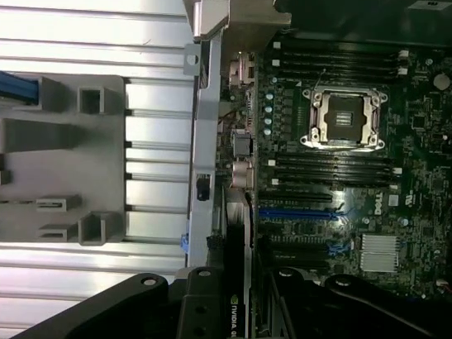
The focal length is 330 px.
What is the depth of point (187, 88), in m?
0.404
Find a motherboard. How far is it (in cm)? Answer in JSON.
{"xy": [354, 145], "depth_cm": 38.5}
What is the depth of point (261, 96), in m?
0.385
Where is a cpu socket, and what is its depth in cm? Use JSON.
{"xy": [344, 112], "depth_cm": 38.4}
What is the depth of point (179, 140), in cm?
40.6
